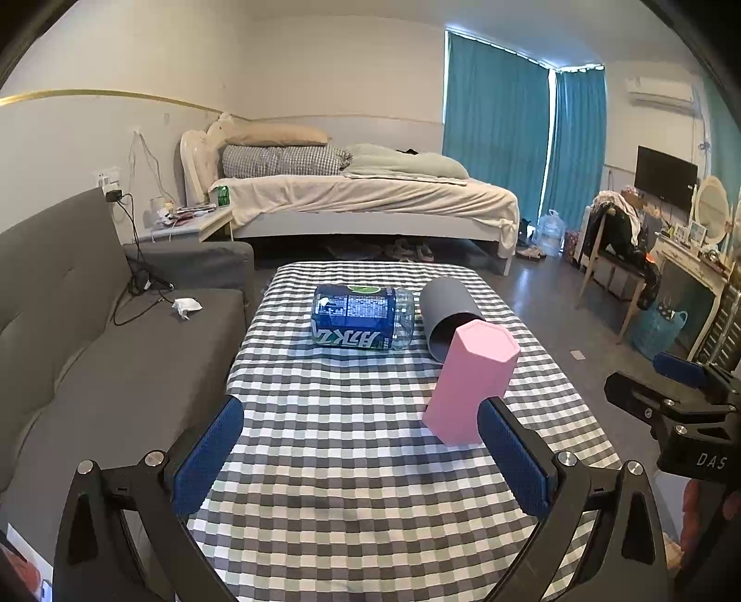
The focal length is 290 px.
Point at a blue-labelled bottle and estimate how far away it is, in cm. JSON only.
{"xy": [361, 322], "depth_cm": 29.4}
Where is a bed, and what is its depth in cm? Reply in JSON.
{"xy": [361, 204], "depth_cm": 154.8}
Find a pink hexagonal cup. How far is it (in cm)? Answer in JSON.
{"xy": [469, 385], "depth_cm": 19.2}
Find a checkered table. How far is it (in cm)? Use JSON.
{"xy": [352, 445], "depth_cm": 22.0}
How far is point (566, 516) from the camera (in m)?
0.040
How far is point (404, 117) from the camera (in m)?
2.516
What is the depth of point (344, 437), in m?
0.226
